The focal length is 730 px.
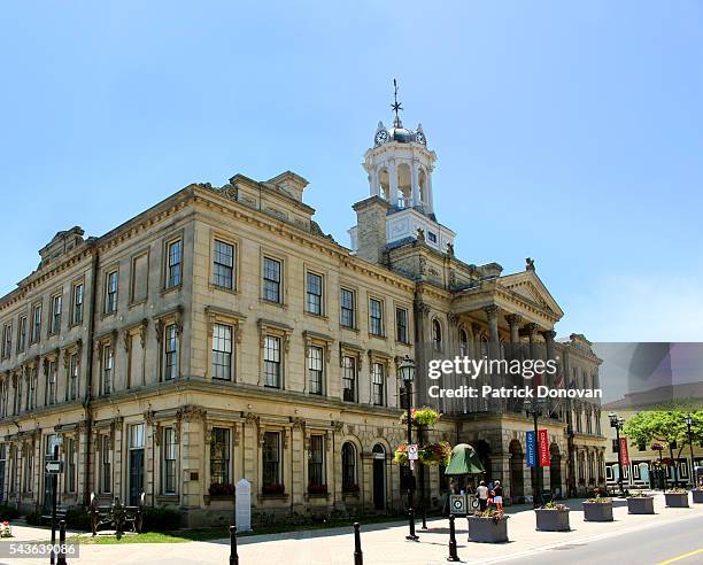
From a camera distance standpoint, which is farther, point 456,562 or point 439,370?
point 439,370

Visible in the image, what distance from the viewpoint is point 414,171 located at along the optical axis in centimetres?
5438

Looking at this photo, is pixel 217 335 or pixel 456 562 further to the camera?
pixel 217 335

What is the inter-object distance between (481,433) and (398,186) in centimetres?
2125

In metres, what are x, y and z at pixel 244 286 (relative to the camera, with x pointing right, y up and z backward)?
(-4.43, -0.17, -29.95)

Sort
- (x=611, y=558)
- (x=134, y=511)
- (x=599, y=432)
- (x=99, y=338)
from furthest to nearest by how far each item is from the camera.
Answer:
(x=599, y=432)
(x=99, y=338)
(x=134, y=511)
(x=611, y=558)

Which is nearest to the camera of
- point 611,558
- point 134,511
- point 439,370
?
point 611,558

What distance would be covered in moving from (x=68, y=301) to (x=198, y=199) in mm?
11542

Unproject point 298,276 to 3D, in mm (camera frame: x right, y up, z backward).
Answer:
(-2422, 287, -32938)

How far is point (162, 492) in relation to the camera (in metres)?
27.0

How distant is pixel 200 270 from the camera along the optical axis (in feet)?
92.6

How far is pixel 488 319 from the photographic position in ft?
142

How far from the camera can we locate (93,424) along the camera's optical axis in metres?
31.5

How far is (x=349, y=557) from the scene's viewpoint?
18.1 metres

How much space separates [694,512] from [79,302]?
2981 cm

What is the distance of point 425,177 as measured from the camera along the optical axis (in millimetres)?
55656

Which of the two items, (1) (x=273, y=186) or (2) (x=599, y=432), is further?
(2) (x=599, y=432)

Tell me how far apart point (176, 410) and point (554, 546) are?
45.7 feet

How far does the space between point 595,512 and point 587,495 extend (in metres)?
29.4

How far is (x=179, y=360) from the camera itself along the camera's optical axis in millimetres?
27359

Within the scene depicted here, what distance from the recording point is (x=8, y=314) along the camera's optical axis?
43.2 m

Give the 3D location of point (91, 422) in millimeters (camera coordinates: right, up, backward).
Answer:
(-11324, -6075, -31609)

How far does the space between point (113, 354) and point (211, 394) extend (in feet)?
22.0
